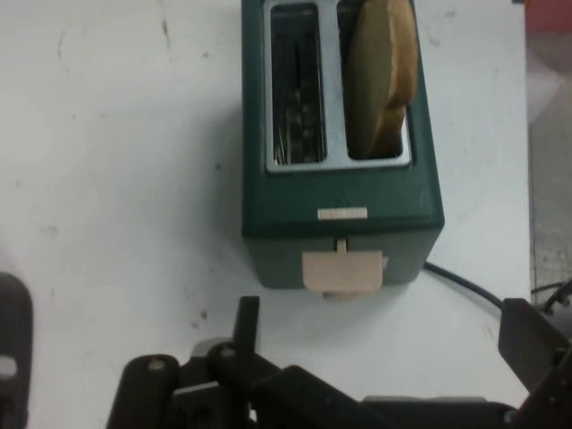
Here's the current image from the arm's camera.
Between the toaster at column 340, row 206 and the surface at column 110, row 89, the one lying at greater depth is the surface at column 110, row 89.
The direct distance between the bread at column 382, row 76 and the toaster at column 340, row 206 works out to 8 centimeters.
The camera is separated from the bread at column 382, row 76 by 34 centimeters.
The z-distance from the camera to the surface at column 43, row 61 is 60 centimeters.
